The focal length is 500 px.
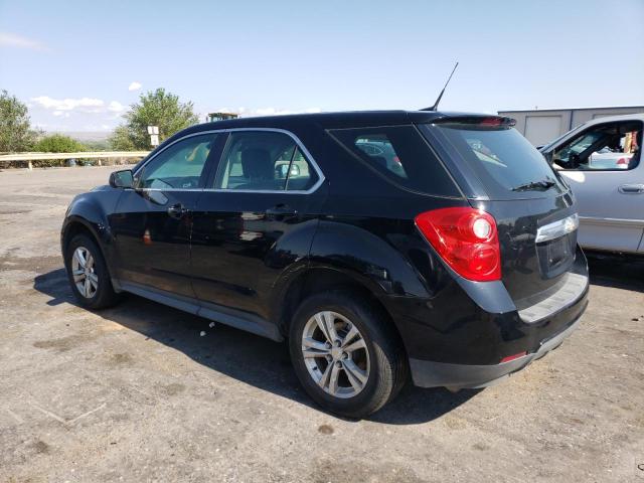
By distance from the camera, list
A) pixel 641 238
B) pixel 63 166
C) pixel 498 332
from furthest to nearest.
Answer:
pixel 63 166, pixel 641 238, pixel 498 332

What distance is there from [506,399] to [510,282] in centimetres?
104

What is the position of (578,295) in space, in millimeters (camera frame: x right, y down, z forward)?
(1573, 331, 3088)

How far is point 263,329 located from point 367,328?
922mm

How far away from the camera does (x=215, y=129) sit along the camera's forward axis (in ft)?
12.8

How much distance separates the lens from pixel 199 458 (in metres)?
2.67

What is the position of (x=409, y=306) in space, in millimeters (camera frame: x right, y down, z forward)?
(455, 340, 2631)

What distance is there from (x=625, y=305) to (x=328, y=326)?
11.8 ft

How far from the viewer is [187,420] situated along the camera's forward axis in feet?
9.94

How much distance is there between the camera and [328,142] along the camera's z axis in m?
3.12

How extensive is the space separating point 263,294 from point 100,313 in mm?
2409

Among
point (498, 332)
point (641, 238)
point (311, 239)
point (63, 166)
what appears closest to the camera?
point (498, 332)

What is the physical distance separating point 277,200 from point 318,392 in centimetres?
124

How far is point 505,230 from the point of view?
8.57ft

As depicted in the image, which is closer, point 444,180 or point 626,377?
point 444,180

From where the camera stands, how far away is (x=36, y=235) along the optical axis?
8.97m

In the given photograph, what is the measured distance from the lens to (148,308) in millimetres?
5047

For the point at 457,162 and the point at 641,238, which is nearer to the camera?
the point at 457,162

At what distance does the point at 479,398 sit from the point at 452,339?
949mm

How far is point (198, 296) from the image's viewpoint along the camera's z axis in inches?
152

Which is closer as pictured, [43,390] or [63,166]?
[43,390]

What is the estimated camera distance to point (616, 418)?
3029 mm

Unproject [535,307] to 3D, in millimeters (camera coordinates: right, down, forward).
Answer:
(1178, 363, 2770)
